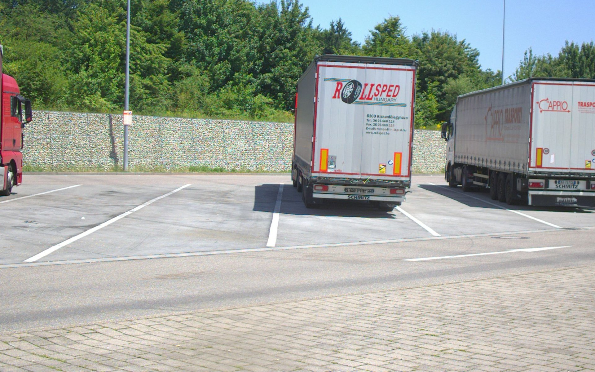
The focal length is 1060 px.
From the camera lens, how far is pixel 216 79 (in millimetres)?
56142

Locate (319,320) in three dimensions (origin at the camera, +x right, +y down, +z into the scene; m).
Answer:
(0.21, 1.19, 9.23)

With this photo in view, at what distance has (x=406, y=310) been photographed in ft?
32.9

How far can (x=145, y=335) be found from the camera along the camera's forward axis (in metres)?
8.21

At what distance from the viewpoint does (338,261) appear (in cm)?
1623

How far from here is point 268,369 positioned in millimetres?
7115

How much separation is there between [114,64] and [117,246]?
113ft

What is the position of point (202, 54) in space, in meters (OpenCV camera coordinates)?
(-4.94, -6.75, 56.33)

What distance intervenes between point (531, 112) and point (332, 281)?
21401 millimetres

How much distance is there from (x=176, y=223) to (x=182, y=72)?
33.6 metres

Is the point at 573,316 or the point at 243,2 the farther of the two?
the point at 243,2

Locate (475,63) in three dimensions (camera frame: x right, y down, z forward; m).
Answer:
(12.14, -7.99, 71.66)

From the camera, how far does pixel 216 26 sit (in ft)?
187

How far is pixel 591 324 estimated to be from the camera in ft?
30.8

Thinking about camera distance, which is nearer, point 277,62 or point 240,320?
point 240,320

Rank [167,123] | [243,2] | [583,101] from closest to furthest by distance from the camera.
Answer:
[583,101], [167,123], [243,2]

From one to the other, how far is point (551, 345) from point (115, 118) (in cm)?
4144

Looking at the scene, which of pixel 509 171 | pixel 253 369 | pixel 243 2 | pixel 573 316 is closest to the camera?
pixel 253 369

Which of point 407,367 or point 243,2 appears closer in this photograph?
point 407,367

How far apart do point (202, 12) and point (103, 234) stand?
37949 mm

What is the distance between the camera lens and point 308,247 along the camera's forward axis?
753 inches

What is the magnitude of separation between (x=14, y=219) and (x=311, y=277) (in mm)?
10299

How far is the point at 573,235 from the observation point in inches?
909
